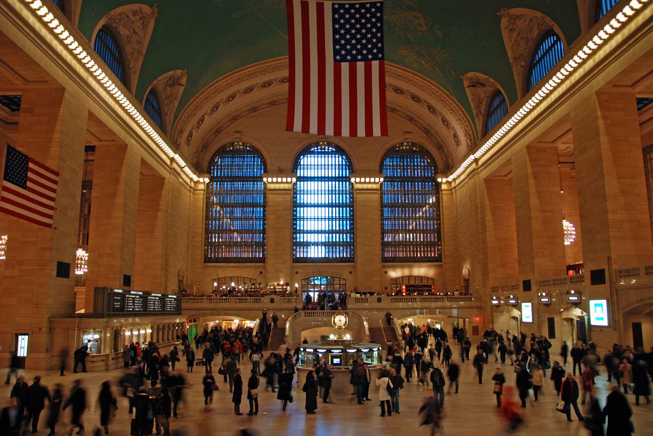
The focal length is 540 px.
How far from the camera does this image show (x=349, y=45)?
53.4 feet

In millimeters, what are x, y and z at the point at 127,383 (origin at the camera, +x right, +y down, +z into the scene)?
(-4201, 3509, 11320)

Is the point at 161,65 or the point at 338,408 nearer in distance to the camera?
the point at 338,408

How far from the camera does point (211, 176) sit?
140ft

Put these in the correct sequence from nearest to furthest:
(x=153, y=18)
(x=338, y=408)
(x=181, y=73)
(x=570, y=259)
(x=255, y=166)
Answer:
(x=338, y=408) → (x=153, y=18) → (x=181, y=73) → (x=570, y=259) → (x=255, y=166)

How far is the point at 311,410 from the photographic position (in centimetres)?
1169

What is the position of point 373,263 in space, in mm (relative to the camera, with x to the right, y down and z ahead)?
(3599, 3515, 41344)

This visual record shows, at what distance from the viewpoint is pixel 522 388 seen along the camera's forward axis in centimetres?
1181

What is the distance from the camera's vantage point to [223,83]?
34.5m

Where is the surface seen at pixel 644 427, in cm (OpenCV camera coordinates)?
(590, 389, 995)

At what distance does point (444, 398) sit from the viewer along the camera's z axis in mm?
12906

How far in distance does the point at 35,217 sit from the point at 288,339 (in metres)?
13.6

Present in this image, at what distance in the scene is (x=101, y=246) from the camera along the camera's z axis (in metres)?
25.9

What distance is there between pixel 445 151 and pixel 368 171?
635 centimetres

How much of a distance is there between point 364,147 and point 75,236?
86.4ft

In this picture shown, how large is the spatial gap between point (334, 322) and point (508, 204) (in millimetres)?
18532

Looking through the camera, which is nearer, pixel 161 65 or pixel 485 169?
pixel 161 65

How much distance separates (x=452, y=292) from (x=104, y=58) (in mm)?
28009

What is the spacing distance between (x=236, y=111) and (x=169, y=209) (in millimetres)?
10695

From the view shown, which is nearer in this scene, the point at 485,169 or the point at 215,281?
the point at 485,169

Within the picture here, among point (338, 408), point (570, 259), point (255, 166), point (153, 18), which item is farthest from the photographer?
point (255, 166)

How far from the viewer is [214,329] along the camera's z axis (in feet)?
94.4

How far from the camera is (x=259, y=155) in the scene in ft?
141
